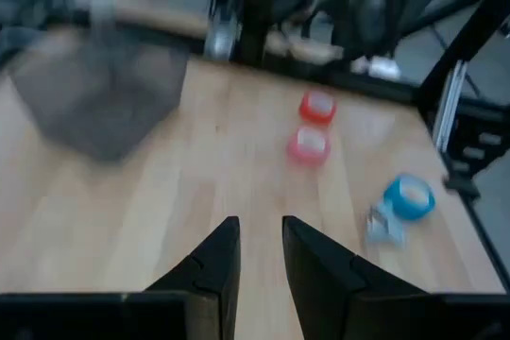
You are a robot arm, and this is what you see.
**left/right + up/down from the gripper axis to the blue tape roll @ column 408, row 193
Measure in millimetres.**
right: 229, down: 110

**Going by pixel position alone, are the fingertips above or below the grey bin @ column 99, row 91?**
below

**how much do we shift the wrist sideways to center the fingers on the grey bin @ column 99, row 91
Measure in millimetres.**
left: 212

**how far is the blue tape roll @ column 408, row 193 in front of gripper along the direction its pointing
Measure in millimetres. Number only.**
282

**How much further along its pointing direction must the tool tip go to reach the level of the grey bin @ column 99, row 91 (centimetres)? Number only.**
38.2

